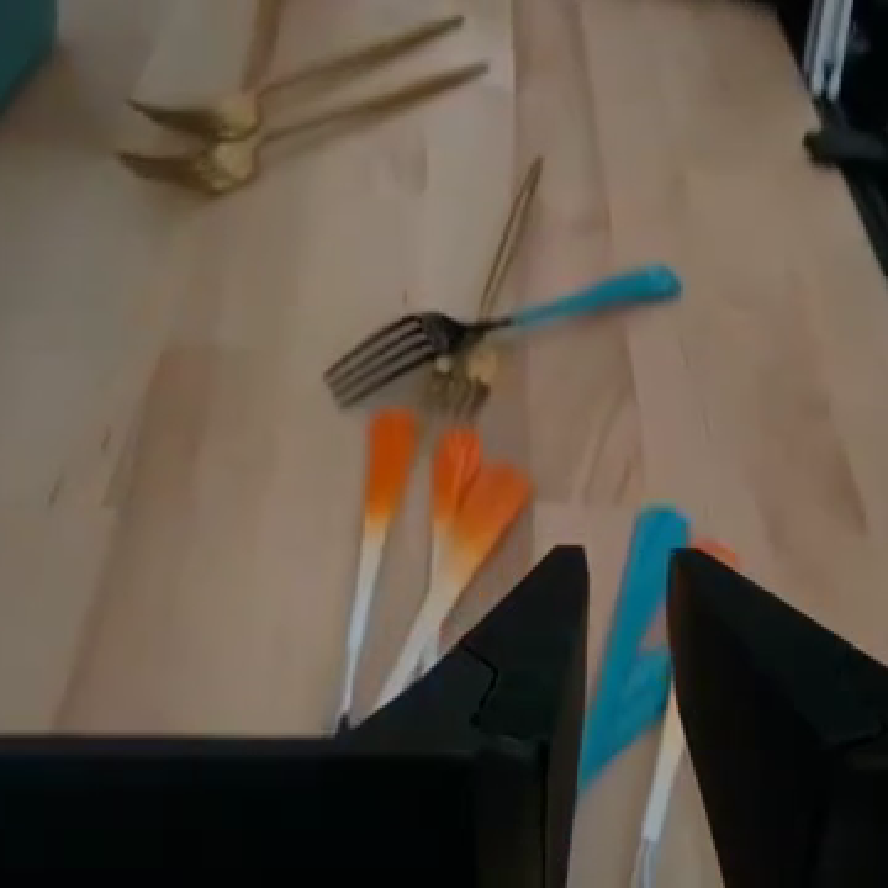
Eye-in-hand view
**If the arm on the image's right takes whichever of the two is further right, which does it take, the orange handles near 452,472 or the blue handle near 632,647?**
the blue handle

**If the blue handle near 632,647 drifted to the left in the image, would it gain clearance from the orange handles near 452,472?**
no

